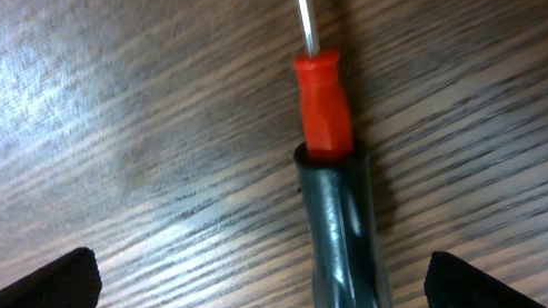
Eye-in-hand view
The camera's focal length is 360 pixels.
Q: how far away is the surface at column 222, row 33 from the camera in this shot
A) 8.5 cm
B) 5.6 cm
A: A
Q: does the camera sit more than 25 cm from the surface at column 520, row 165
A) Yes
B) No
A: B
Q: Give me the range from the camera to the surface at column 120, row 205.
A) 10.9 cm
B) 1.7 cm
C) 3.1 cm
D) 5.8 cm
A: A
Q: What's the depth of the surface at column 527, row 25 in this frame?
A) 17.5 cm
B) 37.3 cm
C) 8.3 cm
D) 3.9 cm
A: C
